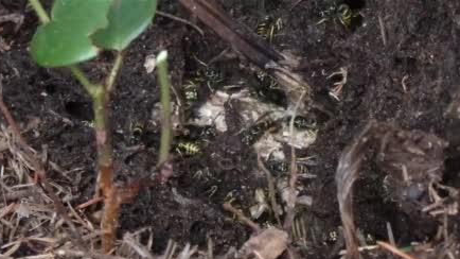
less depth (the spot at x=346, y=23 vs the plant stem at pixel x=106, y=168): the plant stem at pixel x=106, y=168
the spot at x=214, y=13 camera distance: 62 cm
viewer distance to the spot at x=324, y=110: 62 cm
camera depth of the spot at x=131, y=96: 62 cm
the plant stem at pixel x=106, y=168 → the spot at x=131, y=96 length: 9 cm
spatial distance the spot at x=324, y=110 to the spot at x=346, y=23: 5 cm
